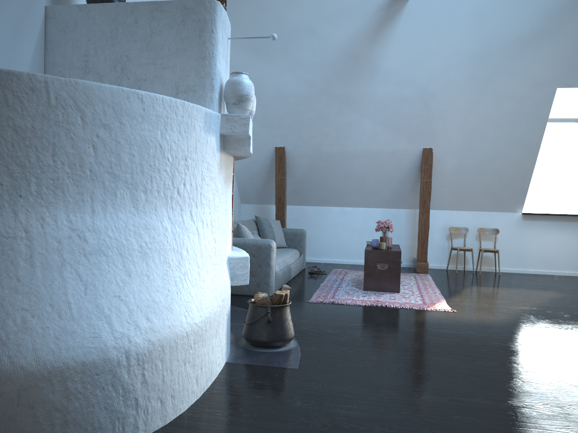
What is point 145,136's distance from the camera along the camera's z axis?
101 inches

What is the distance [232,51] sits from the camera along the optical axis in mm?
6802

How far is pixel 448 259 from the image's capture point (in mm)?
8079

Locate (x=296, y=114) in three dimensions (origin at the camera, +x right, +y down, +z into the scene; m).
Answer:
(0.11, -1.49, 7.31)

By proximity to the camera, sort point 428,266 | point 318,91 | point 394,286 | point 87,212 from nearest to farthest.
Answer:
1. point 87,212
2. point 394,286
3. point 318,91
4. point 428,266

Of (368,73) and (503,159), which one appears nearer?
(368,73)

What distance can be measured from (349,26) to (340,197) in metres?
2.83

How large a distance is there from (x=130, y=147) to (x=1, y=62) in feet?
3.87

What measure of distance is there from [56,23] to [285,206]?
196 inches

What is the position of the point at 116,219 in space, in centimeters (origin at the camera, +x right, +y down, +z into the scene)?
(-84, 1, 242)

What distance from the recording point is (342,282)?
6.50m

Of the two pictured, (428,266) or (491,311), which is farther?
(428,266)

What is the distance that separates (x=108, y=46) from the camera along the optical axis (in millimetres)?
3266

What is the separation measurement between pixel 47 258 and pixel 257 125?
5.64 m

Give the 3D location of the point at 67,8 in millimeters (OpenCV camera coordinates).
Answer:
(-1467, -1377, 3314)

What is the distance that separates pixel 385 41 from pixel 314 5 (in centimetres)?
100

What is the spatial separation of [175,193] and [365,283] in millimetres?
3637

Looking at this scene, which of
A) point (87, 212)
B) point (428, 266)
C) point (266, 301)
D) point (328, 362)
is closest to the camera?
point (87, 212)

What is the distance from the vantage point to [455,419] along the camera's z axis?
2469 millimetres

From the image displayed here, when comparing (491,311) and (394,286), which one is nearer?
(491,311)

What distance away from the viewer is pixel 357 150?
7559mm

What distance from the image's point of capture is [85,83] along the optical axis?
234 cm

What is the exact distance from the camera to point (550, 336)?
4.10 metres
